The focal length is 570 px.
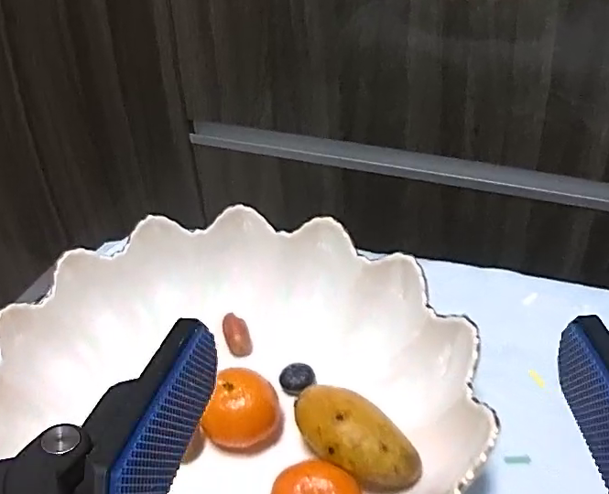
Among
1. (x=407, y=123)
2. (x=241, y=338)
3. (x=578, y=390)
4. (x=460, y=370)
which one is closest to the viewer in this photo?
(x=578, y=390)

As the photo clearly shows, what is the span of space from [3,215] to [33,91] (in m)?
0.232

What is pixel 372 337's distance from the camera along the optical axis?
344mm

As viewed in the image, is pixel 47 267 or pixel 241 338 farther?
pixel 47 267

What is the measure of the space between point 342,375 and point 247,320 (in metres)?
0.076

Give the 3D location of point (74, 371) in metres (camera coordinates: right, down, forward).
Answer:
(-0.148, 0.082, 0.336)

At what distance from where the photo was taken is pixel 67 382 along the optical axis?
1.077ft

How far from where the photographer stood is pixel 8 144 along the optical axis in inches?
35.47

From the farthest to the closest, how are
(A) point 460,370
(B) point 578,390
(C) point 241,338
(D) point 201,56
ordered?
1. (D) point 201,56
2. (C) point 241,338
3. (A) point 460,370
4. (B) point 578,390

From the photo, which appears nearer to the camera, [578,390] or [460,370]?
[578,390]

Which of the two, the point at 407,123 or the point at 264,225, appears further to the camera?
the point at 407,123

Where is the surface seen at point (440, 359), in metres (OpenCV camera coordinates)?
(0.073, 0.063, 0.298)

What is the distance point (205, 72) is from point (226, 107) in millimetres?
54

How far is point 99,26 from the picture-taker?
2.385 feet

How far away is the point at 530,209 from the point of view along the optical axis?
633mm

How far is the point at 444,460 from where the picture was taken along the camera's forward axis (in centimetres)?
26.1

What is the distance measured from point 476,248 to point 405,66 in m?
0.255

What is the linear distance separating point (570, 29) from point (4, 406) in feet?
1.888

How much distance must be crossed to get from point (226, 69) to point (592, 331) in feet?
2.152

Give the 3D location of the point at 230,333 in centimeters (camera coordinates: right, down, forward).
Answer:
(-4.9, 5.7, 36.2)

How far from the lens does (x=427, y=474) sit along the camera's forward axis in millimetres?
268

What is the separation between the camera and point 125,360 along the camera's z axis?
358mm

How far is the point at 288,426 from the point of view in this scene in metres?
0.322
